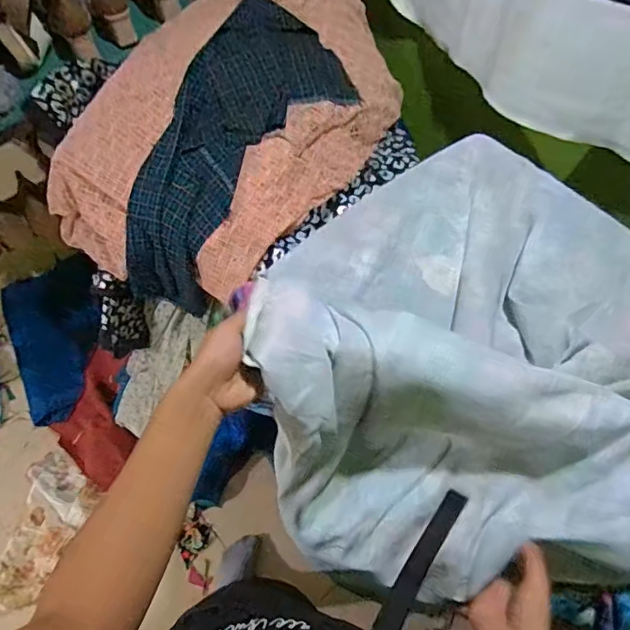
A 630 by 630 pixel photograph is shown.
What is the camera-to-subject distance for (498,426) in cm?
50.4

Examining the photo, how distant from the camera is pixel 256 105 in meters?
0.982

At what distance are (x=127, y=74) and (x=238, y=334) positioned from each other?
0.819 metres

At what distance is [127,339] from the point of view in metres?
1.147

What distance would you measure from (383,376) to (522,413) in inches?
5.76

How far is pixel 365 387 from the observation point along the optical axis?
0.476 metres

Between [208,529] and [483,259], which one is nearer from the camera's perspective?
[483,259]

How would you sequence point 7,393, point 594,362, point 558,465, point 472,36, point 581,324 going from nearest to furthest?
point 558,465 → point 594,362 → point 581,324 → point 472,36 → point 7,393

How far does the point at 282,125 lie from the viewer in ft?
3.205

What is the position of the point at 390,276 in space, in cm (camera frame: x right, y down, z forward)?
(10.9, -5.0, 75.6)

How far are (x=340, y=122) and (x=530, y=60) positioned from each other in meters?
0.359

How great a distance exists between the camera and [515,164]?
0.878m

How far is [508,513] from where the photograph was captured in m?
0.524

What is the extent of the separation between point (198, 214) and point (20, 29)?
0.609 meters

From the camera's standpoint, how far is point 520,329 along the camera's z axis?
69.8 cm

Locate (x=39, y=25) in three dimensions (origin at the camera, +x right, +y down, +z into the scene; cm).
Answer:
(-57.4, -59.0, 117.1)

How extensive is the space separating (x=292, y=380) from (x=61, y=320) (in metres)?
1.273

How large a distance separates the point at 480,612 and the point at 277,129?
82.4cm

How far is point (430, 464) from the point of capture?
56.7cm

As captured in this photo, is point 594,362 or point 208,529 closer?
point 594,362

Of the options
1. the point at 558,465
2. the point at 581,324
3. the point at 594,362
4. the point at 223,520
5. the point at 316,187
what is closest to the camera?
the point at 558,465

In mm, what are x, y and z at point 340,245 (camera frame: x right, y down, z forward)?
(37, -96, 784)

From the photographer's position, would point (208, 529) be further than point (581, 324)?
Yes
